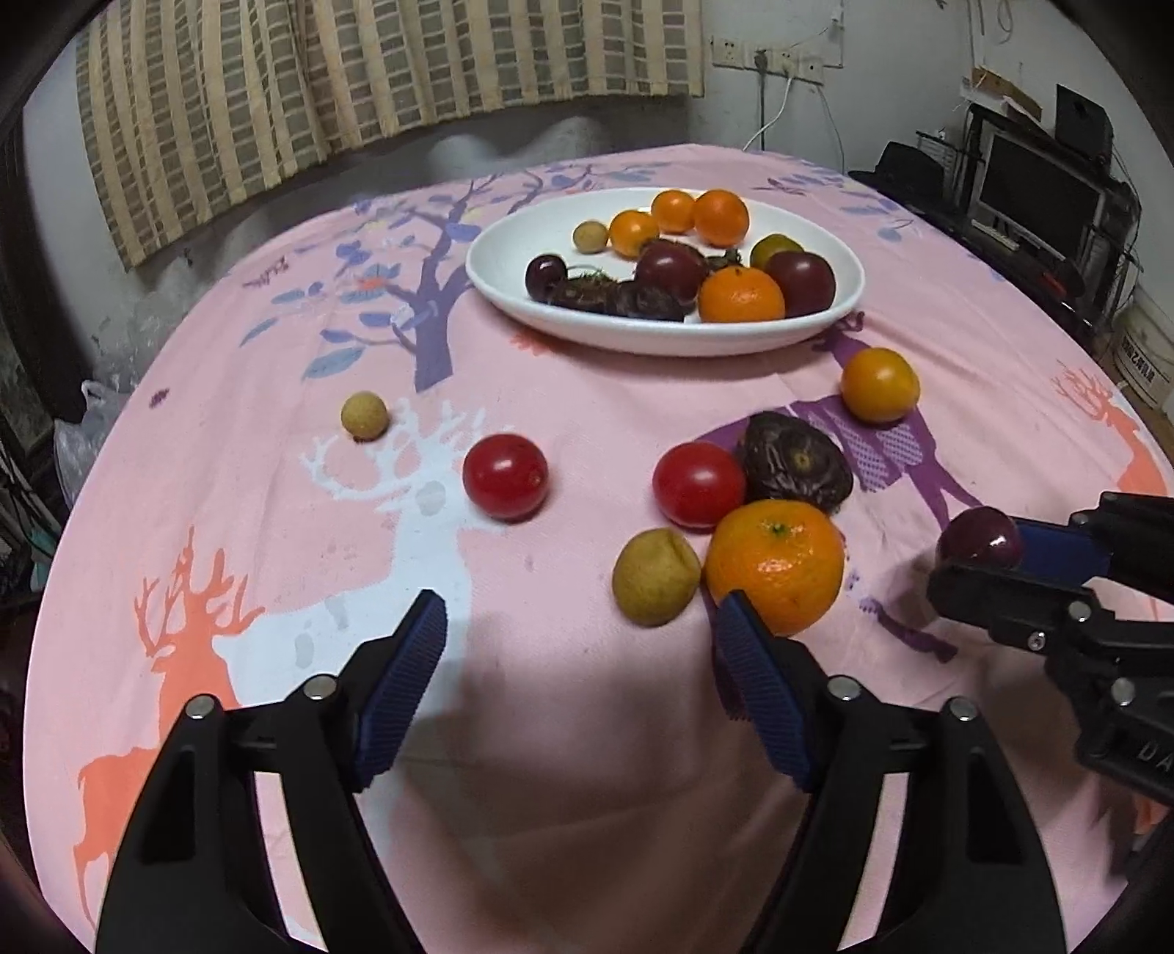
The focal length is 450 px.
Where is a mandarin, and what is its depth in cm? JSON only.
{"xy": [776, 566], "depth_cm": 11.2}
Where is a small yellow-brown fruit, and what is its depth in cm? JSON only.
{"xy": [655, 577], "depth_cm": 12.3}
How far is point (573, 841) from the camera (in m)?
0.094
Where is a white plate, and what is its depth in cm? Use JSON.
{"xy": [514, 257], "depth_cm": 28.7}
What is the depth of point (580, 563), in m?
0.151
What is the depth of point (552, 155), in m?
0.825
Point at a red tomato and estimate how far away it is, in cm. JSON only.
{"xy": [698, 485], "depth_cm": 13.8}
